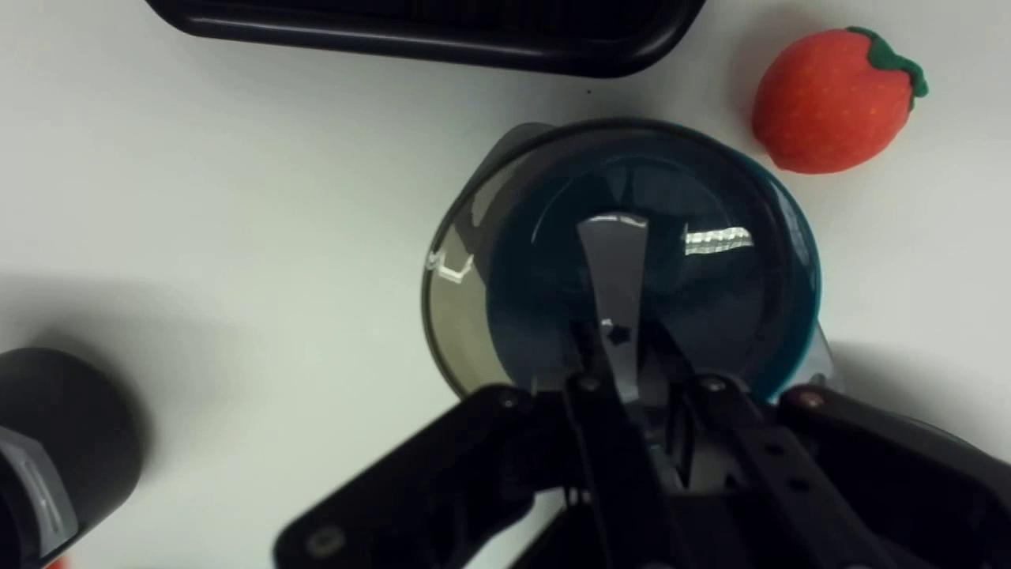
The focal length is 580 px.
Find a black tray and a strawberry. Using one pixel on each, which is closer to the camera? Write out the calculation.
Black tray: pixel (426, 43), depth: about 24.7 cm
Strawberry: pixel (833, 103), depth: about 20.6 cm
Compare the depths: 20.6 < 24.7
Closer to the camera: strawberry
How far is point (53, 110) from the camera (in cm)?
30.1
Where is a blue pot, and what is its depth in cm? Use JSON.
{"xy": [810, 316], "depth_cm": 18.0}
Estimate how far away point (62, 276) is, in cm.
32.8
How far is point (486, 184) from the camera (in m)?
0.176
